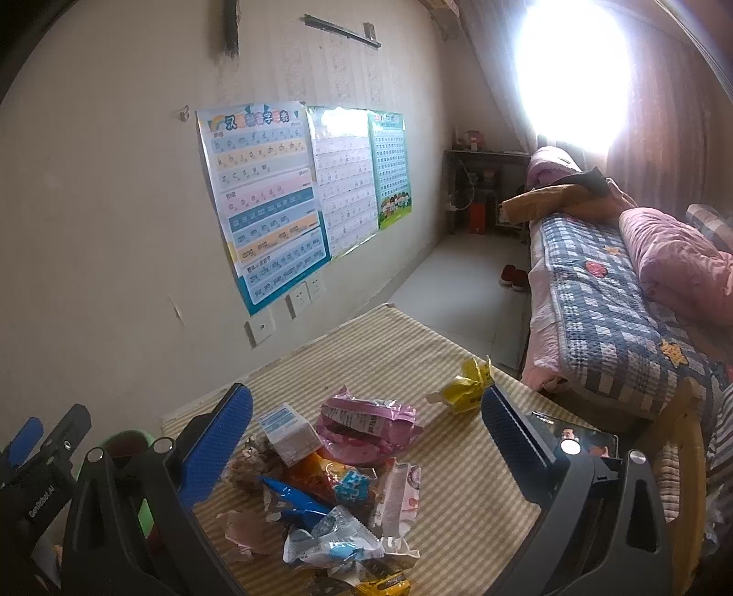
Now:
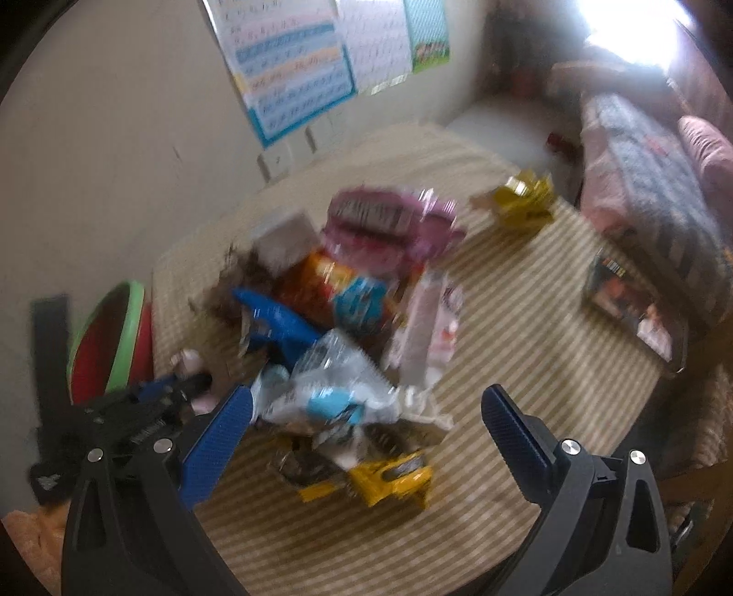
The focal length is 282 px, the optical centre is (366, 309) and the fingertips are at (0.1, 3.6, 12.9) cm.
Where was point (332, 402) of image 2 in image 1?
[344, 549]
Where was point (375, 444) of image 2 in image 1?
[370, 571]
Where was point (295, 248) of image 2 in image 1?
[303, 449]
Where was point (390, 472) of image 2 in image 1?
[382, 584]
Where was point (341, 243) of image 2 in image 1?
[333, 441]
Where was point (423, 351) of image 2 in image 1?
[396, 515]
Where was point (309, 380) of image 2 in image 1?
[328, 538]
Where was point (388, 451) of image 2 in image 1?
[379, 574]
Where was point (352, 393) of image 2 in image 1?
[354, 543]
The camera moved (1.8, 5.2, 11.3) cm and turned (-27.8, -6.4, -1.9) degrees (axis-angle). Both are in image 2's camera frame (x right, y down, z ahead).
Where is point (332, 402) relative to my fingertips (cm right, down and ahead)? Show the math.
Same point in image 1: (344, 549)
Lens distortion: too large to triangulate
Depth by eye: about 13.9 cm
Right of the camera: about -1.7 cm
Down from the camera: about 4.8 cm
Offset = (right, down, depth) - fingertips = (-1.7, 4.8, 13.9) - (0.1, 3.6, 12.9) = (-1.8, 1.2, 1.0) cm
Is that point where the fingertips would close? maybe
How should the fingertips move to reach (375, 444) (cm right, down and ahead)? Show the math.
Same point in image 1: (370, 571)
Lens distortion: too large to triangulate
Depth by eye: about 16.4 cm
Right of the camera: about 0.6 cm
Down from the camera: about 8.6 cm
Offset = (right, down, depth) - fingertips = (0.6, 8.6, 16.4) - (0.1, 3.6, 12.9) = (0.5, 5.0, 3.5) cm
Is that point where the fingertips would close? no
